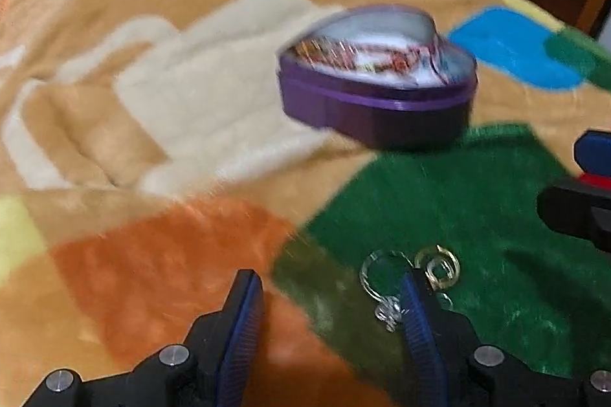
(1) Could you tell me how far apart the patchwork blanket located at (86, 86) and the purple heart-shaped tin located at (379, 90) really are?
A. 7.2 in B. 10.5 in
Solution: A.
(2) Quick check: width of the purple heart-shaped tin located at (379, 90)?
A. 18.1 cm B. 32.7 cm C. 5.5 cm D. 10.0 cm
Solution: D.
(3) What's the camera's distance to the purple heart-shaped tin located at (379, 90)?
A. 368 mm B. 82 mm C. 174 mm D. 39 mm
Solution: C.
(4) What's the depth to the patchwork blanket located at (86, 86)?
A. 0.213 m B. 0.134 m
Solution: A.
